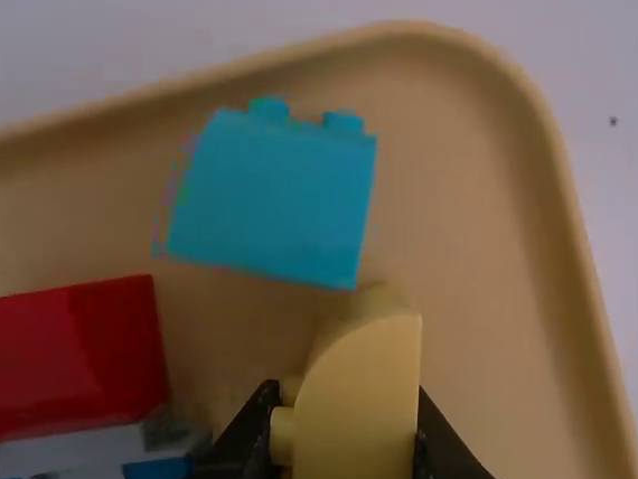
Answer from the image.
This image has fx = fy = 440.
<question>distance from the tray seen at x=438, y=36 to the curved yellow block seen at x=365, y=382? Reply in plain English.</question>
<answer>The Euclidean distance from the tray seen at x=438, y=36 to the curved yellow block seen at x=365, y=382 measures 74 mm.</answer>
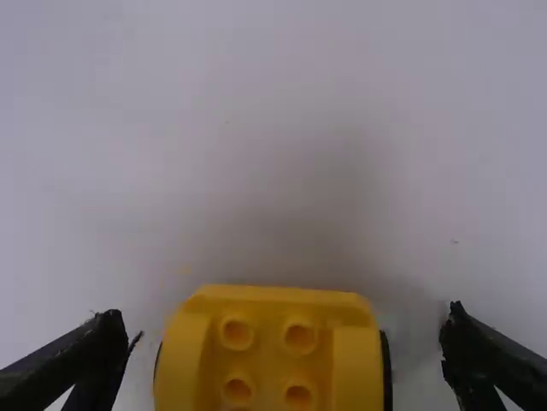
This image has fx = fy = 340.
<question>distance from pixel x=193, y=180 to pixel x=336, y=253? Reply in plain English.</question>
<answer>The Euclidean distance from pixel x=193, y=180 to pixel x=336, y=253 measures 50 mm.</answer>
